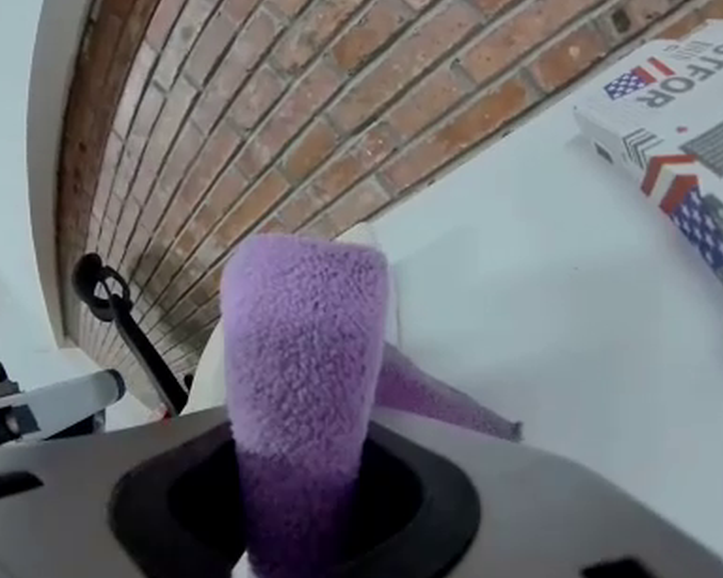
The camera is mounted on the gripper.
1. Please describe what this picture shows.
The picture shows a fuzzy purple cloth at the gripper above a white surface, with a printed box nearby and a brick wall behind.
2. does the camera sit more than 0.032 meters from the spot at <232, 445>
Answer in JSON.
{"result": true}
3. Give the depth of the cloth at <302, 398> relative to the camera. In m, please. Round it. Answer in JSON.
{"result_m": 0.06}
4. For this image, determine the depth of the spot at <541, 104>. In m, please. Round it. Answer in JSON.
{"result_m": 0.31}
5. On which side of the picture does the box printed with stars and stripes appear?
The box appears on the right side of the picture.
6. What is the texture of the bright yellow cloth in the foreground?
The cloth is purple, not yellow; its texture is fuzzy.
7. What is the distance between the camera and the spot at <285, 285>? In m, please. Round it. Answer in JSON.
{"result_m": 0.06}
